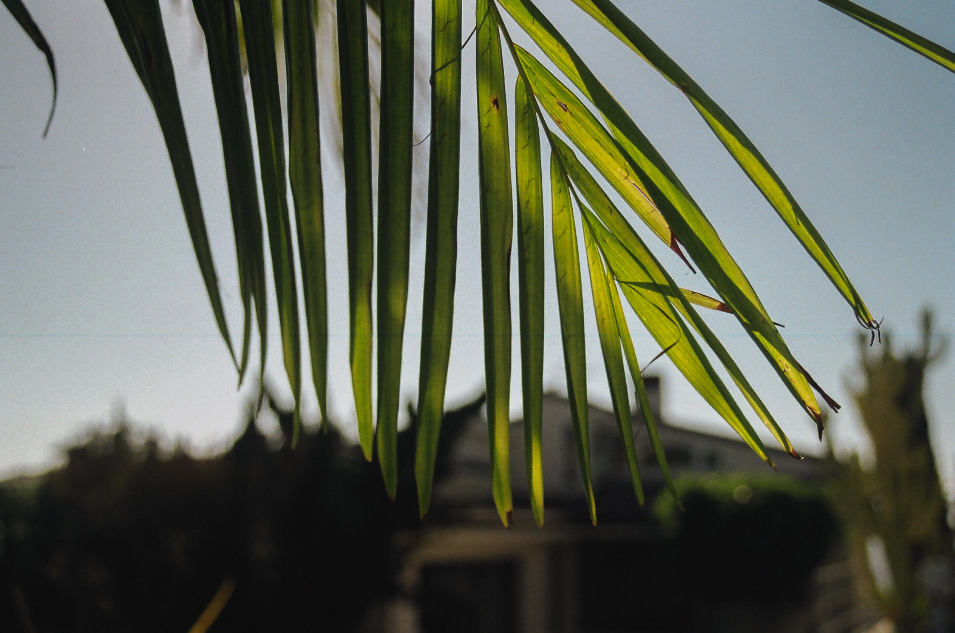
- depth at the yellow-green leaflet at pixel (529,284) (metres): 0.674
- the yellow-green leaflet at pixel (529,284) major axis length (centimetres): 29.0
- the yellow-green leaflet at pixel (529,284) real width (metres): 0.015
